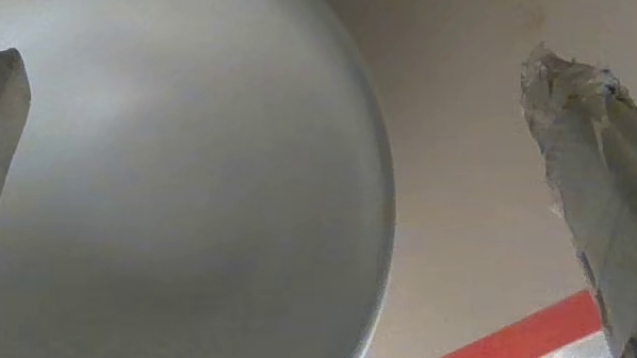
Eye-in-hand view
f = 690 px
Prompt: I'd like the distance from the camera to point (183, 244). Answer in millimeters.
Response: 165mm.

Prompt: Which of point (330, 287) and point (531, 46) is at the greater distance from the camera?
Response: Point (531, 46).

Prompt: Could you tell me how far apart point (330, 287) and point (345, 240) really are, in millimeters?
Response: 9mm.

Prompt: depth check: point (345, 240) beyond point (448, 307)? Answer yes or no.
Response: No.

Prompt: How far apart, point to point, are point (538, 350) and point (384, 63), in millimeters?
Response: 80mm.

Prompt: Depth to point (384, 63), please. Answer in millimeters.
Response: 186mm.

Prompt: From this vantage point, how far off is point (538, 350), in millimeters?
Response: 177mm.

